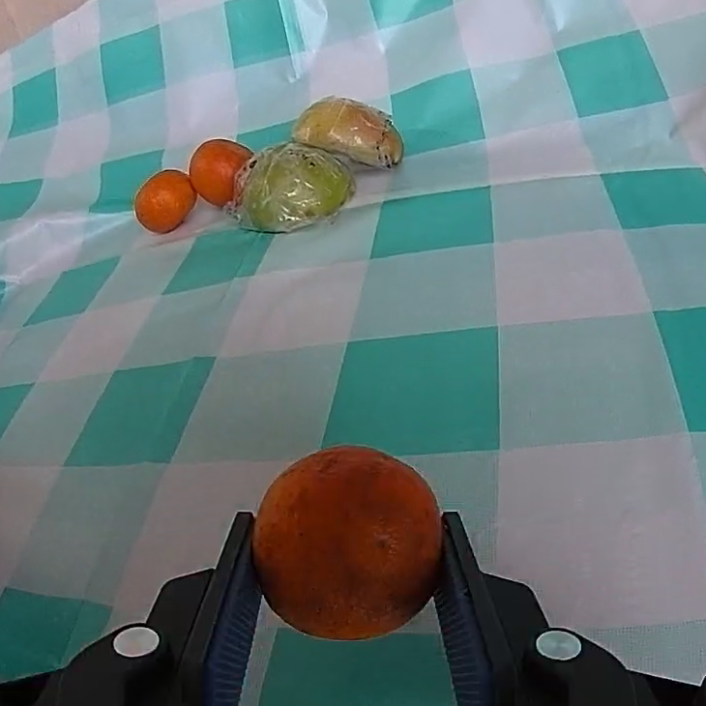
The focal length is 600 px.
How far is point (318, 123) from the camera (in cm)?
30.2
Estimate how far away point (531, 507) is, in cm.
15.4
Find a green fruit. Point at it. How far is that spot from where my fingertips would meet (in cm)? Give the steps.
Where the fingertips would meet: pixel (351, 548), depth: about 12.9 cm
Green fruit: pixel (291, 187), depth: about 29.4 cm
Ahead = object depth - fingertip depth = 29.4 - 12.9 = 16.5 cm
Right of the fingertips: about -2.9 cm
Down from the fingertips: about -13.8 cm
Straight-line distance = sqrt(ahead^2 + right^2 + down^2) = sqrt(16.5^2 + (-2.9)^2 + (-13.8)^2) = 21.7 cm
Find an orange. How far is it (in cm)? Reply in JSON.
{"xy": [344, 540], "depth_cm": 10.0}
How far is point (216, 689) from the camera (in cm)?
7.4
